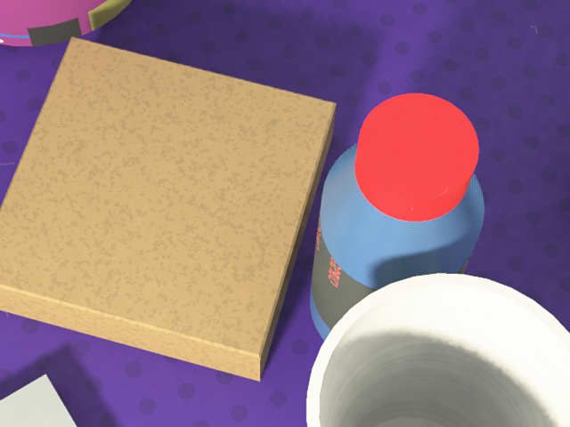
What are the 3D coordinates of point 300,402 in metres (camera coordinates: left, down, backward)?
(-0.005, 0.061, -0.388)

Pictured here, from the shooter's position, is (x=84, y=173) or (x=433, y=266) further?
(x=84, y=173)

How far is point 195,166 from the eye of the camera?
39.4 centimetres

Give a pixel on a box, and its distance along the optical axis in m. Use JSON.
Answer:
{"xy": [162, 206], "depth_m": 0.388}

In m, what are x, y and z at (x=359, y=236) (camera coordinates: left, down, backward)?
(-0.020, 0.006, -0.320)

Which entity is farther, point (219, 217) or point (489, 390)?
point (219, 217)

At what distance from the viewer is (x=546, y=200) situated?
420mm

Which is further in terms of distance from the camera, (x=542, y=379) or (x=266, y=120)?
(x=266, y=120)

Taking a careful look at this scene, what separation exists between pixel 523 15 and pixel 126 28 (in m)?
0.15

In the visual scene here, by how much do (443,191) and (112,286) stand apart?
125mm

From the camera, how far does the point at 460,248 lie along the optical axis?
1.062 feet

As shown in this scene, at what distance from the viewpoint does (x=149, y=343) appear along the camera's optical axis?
386 mm

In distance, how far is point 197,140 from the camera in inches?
15.67

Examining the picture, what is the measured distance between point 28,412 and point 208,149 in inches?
3.98

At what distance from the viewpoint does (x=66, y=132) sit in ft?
1.31

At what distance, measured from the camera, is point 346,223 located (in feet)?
1.05

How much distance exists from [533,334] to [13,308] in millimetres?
171

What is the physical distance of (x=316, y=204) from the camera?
0.42 meters
